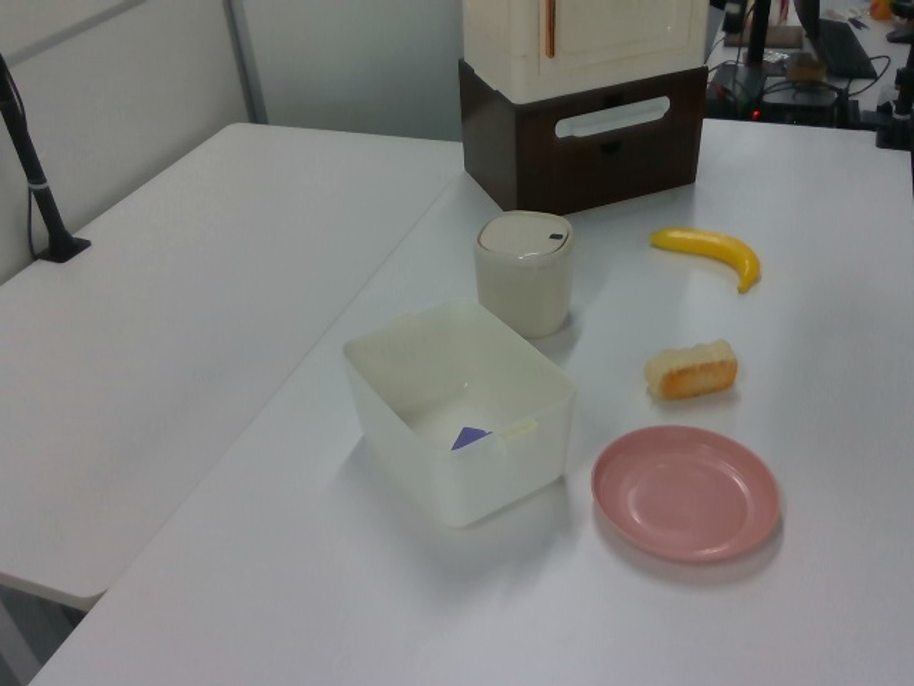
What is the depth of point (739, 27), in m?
1.044
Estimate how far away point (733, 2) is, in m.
1.025
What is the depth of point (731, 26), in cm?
104.1
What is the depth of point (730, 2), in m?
1.027
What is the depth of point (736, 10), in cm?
103.0
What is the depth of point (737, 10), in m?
1.029
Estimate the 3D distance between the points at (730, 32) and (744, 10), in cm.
2.8
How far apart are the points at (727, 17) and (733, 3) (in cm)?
1.8
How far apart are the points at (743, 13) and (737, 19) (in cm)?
0.9
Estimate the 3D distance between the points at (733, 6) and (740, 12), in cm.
1.2
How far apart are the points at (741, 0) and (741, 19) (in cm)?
3.6
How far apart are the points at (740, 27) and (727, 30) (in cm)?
1.5
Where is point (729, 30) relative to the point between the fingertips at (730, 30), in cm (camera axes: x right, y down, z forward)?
-0.4, 0.2, -0.6
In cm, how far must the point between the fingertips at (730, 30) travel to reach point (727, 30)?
0.8
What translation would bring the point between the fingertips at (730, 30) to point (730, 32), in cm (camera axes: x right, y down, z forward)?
-0.2, 0.4, -0.6
